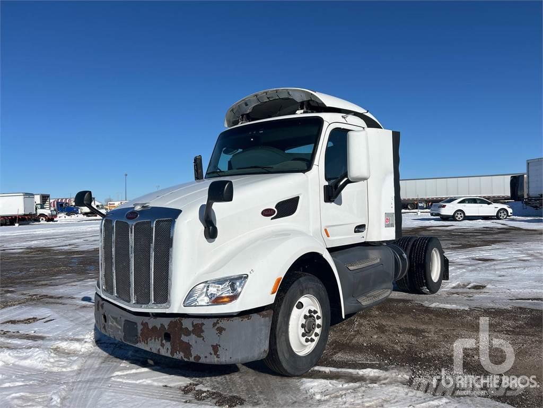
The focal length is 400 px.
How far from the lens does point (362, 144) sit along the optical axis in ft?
13.5

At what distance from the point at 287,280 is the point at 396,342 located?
67.5 inches

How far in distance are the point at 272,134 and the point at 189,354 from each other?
106 inches

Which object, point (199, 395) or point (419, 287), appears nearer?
point (199, 395)

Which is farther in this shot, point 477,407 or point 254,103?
point 254,103

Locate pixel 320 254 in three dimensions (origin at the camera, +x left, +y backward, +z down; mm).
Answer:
(-481, -3965, 502)

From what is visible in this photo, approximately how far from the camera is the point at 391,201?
221 inches

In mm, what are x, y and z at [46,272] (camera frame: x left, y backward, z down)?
(5717, -10188, 1748)

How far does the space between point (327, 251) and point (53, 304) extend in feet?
16.3

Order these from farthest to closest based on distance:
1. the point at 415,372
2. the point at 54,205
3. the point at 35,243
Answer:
the point at 54,205
the point at 35,243
the point at 415,372

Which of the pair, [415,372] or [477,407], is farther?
[415,372]

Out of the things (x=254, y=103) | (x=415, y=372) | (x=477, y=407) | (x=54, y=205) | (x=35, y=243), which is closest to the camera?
(x=477, y=407)

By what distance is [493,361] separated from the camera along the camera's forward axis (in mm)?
3871

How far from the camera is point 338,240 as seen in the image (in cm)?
461

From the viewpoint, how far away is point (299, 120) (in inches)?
185

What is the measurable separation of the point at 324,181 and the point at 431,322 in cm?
243

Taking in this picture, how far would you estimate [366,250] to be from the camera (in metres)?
4.96

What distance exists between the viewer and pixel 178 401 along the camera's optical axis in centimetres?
321

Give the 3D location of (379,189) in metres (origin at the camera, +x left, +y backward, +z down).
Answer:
(-1.45, -5.34, -0.19)

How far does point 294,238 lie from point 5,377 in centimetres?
300

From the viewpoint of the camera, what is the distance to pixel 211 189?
318cm

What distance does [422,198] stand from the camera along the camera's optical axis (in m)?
49.1

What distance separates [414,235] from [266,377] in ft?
46.6
